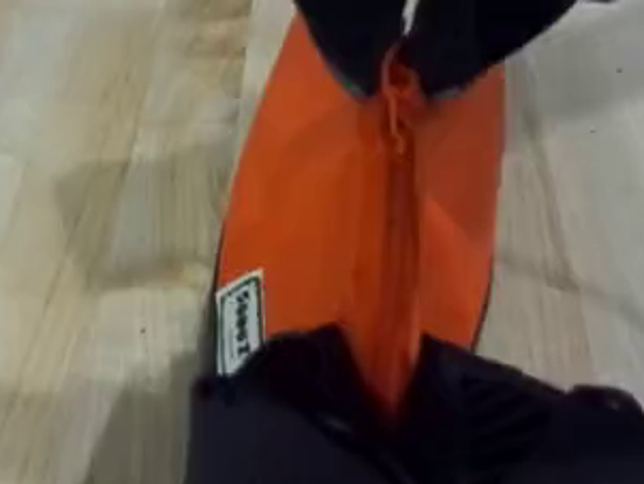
From the look of it, the surface at (x=311, y=157) is 23.5 cm from the camera.
From the lens, the surface at (x=13, y=350) is about 27.1 cm away.
When the surface at (x=334, y=255) and the surface at (x=185, y=373) are compared by camera distance, the farther is the surface at (x=185, y=373).
